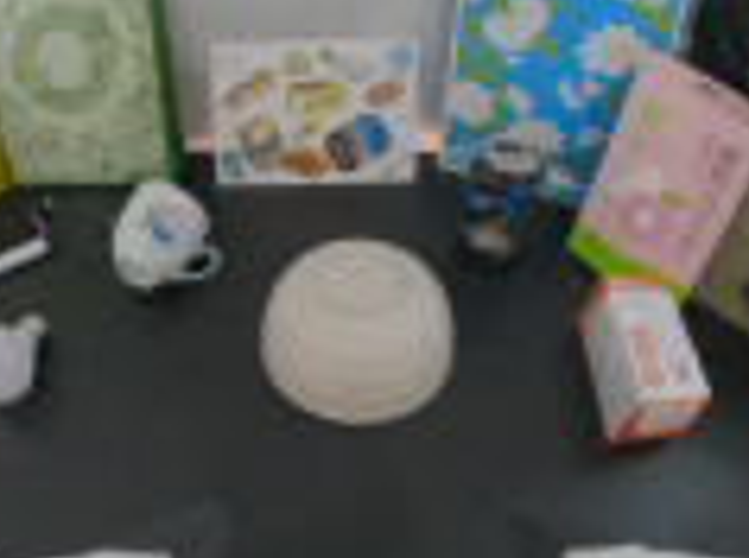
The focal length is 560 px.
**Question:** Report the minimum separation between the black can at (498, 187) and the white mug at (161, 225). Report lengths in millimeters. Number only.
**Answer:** 201

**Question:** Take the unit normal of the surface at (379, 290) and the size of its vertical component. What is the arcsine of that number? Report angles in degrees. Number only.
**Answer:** 82

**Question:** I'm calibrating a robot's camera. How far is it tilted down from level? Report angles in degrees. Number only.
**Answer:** 46

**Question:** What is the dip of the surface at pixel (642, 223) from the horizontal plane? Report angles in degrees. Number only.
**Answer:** 79

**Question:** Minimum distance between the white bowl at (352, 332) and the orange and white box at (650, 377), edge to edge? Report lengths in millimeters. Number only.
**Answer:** 112

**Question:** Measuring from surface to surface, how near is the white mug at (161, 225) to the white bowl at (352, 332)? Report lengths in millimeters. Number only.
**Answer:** 72

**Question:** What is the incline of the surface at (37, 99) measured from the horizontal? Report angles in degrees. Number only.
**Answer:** 84

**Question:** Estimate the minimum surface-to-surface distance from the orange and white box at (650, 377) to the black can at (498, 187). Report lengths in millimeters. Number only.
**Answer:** 78

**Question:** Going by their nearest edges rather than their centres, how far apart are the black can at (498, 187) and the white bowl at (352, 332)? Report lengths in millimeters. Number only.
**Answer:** 88

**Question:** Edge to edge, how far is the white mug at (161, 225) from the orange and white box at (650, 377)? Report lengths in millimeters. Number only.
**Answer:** 292

